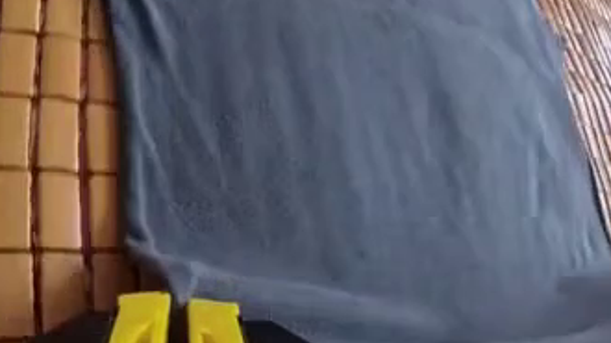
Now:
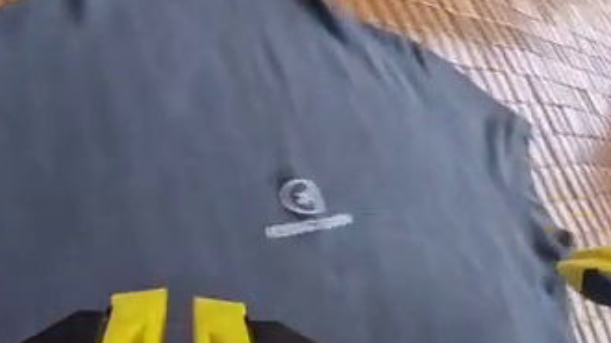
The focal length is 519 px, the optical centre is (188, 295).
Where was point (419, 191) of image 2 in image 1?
[466, 2]
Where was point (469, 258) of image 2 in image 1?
[503, 56]
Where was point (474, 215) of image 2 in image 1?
[509, 37]
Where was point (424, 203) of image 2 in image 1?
[470, 9]
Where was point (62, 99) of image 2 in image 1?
out of view
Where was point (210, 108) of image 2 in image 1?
out of view
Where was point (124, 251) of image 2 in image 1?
out of view
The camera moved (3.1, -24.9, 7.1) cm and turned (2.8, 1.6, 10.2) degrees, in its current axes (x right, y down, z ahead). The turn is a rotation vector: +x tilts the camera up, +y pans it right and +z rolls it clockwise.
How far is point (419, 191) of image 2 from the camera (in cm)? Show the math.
Same point in image 1: (466, 2)
Lens distortion: too large to triangulate
Depth by eye: about 41.1 cm
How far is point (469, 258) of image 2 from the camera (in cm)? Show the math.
Same point in image 1: (503, 56)
Lens distortion: too large to triangulate
Depth by eye: about 40.5 cm
